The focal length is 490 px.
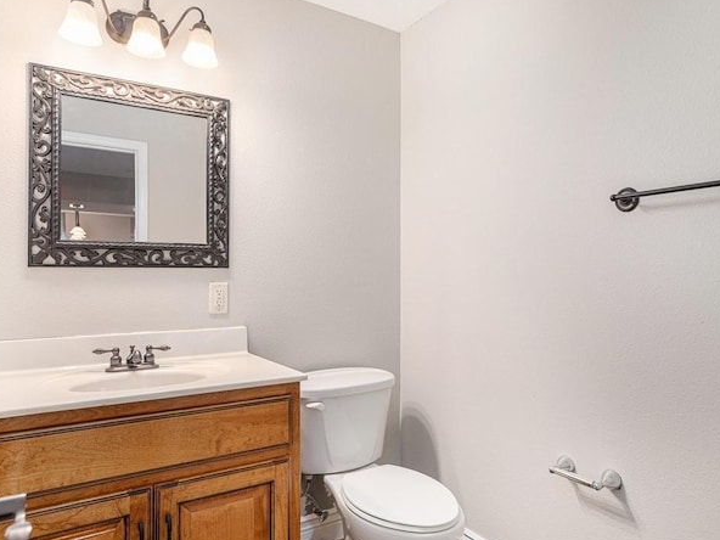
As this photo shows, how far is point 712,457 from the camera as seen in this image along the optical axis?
1244 millimetres

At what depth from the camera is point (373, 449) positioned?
1872 mm

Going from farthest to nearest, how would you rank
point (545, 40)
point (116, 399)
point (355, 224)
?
point (355, 224) > point (545, 40) > point (116, 399)

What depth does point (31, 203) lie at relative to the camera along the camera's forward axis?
5.04 ft

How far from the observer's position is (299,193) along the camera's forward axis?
2043 mm

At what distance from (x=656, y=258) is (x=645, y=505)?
2.27 ft

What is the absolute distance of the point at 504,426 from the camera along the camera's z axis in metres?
1.81

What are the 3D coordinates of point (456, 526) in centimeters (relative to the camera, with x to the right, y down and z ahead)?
(29, 77, 146)

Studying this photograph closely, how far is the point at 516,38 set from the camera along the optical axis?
1.78 metres

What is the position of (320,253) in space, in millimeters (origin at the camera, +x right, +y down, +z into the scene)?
(-170, -70, 2095)

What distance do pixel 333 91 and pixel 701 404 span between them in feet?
5.69

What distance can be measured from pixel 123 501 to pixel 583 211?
1548 millimetres

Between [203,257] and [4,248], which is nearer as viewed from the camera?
[4,248]

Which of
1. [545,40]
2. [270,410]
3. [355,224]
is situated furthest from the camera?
[355,224]

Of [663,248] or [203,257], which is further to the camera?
[203,257]

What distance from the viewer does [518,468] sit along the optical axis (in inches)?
69.0

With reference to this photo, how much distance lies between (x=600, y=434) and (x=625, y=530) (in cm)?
27

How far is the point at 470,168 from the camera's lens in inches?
77.3

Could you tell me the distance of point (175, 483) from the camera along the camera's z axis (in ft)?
4.20

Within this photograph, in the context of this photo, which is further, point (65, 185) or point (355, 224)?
point (355, 224)

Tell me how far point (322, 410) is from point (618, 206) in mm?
1160

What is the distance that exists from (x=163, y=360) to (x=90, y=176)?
0.67m

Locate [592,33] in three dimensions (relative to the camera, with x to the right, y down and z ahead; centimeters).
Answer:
(72, -73, 153)
